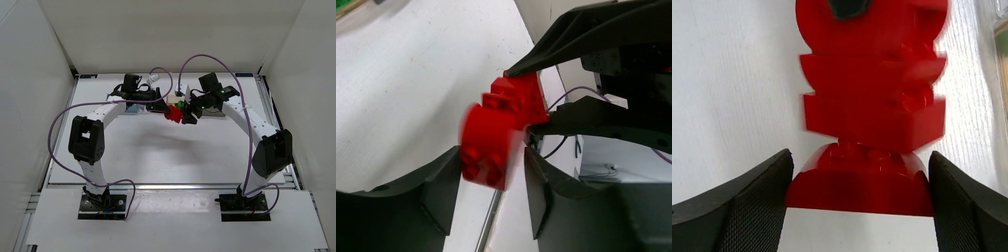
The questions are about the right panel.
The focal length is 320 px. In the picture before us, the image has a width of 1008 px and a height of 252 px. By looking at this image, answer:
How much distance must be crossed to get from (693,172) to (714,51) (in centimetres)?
12.8

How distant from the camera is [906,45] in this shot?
0.111m

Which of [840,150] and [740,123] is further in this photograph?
[740,123]

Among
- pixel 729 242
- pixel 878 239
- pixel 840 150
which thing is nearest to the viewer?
pixel 729 242

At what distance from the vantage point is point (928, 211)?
4.98 inches

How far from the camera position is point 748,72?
1.101ft

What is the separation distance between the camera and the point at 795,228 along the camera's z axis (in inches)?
13.35

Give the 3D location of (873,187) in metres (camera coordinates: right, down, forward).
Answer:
(0.013, 0.025, 0.127)

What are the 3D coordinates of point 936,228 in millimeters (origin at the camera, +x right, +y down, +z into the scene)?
(39, 42, 126)

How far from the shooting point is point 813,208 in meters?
0.135

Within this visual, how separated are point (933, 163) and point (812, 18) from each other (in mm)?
76

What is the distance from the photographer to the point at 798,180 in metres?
0.133

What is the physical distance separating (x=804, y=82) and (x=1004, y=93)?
8.04 inches

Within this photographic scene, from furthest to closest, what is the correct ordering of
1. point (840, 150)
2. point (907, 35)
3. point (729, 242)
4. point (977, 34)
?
point (977, 34) → point (840, 150) → point (907, 35) → point (729, 242)

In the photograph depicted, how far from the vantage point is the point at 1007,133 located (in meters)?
0.308

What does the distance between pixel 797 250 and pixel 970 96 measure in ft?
0.790

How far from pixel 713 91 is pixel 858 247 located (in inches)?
8.71

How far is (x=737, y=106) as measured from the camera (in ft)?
1.112

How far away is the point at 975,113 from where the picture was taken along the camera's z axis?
311mm

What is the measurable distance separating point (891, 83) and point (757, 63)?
0.245m

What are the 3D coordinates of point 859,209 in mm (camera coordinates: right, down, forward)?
(8, 35, 132)

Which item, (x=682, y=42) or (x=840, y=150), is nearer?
(x=840, y=150)

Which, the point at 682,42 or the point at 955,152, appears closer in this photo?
the point at 955,152
